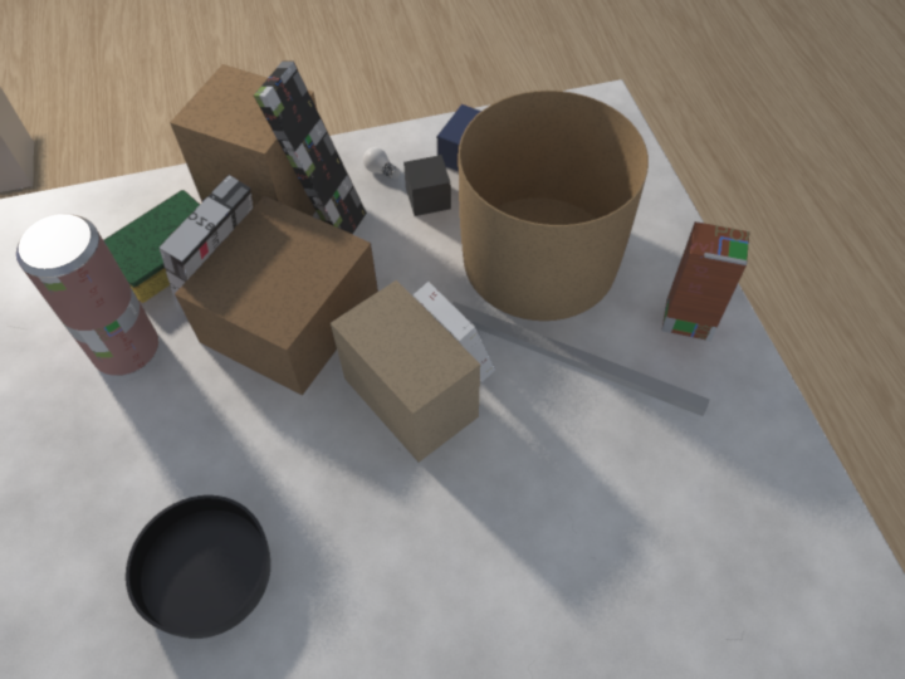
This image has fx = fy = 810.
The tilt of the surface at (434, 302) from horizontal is 16 deg.
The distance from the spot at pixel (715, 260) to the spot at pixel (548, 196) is 19.7 centimetres.
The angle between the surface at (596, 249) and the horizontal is 89 deg.
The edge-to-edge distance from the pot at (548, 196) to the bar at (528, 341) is 1.2 centimetres.
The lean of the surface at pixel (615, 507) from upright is 90 deg.
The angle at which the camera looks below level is 57 deg.
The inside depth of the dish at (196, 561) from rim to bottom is 1.8 centimetres.
